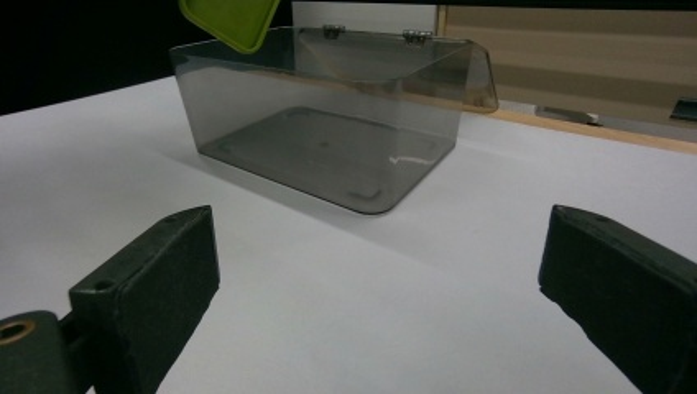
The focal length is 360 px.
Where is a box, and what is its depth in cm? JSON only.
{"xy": [326, 112], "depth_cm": 23.7}
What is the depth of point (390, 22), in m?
1.486
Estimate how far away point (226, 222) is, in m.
0.261
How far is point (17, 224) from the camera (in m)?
0.265
